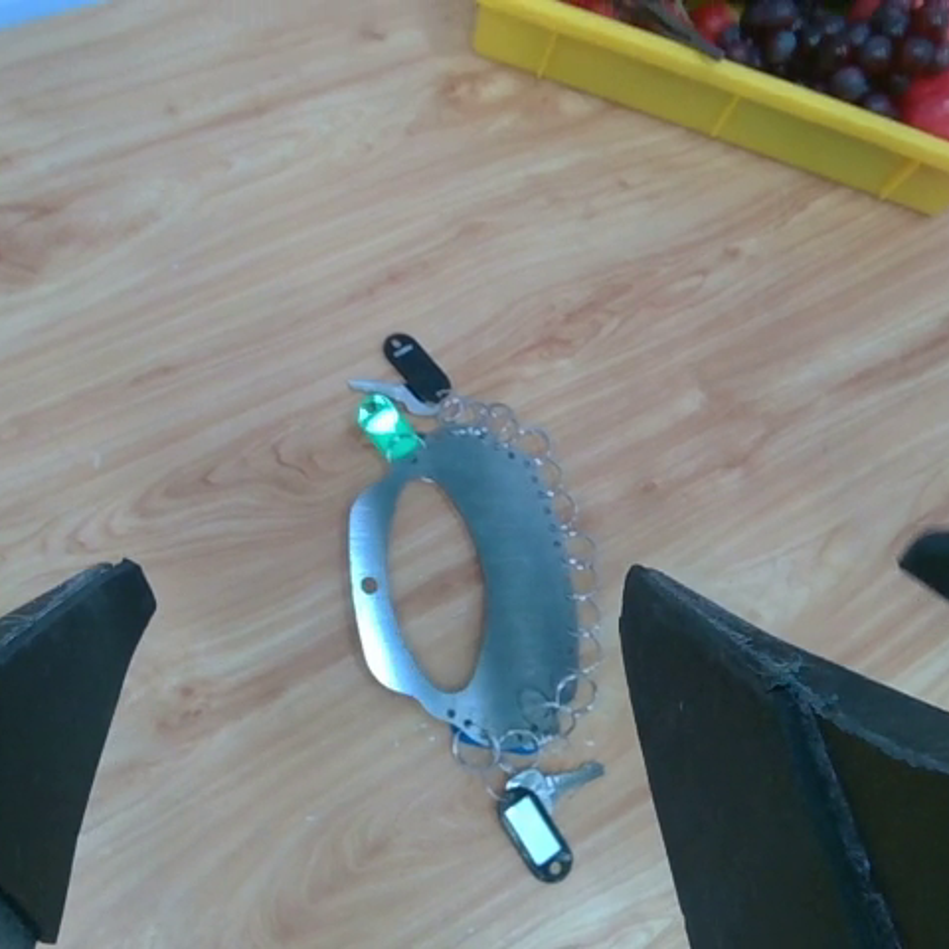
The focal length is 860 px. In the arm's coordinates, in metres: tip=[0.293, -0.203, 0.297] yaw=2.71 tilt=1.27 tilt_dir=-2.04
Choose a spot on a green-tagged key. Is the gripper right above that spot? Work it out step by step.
Green-tagged key: pixel (392, 433)
Spot straight below the gripper: (306, 735)
Offset right in the picture ≈ 0.040 m
Offset up in the picture ≈ 0.157 m
Picture right, in the arm's axes = (cos(yaw), sin(yaw)) = (cos(2.71), sin(2.71)) = (-0.908, 0.418)
Picture up, in the arm's axes = (-sin(yaw), cos(yaw)) = (-0.418, -0.908)
Move = offset right × picture right + offset up × picture up = 0.040 × (-0.908, 0.418) + 0.157 × (-0.418, -0.908) = (-0.102, -0.126) m
Goal = tip + move = (0.293, -0.203) + (-0.102, -0.126) = (0.191, -0.329) m
Distance to move = √((-0.102)² + (-0.126)²) = 0.162 m
Lined up (within 0.02 m)? 0.162 ≥ 0.02, so no
